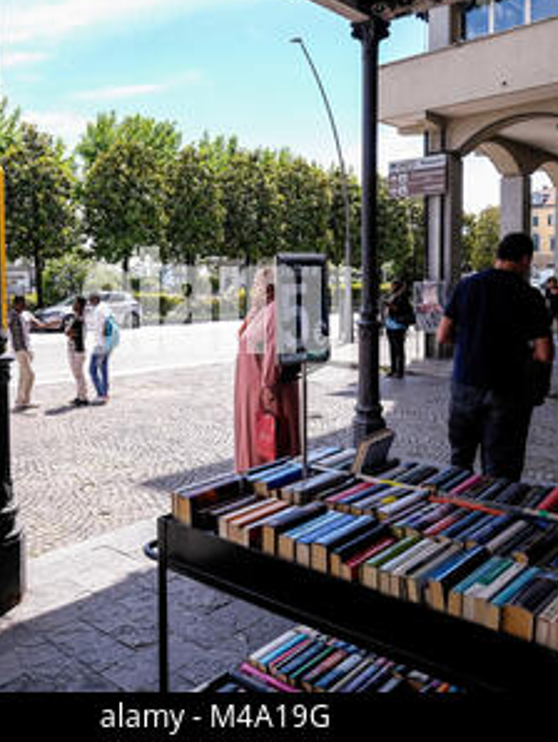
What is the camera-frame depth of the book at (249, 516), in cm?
230.7
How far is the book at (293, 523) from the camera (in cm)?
220.6
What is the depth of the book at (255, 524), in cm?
219.5
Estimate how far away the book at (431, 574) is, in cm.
185.7
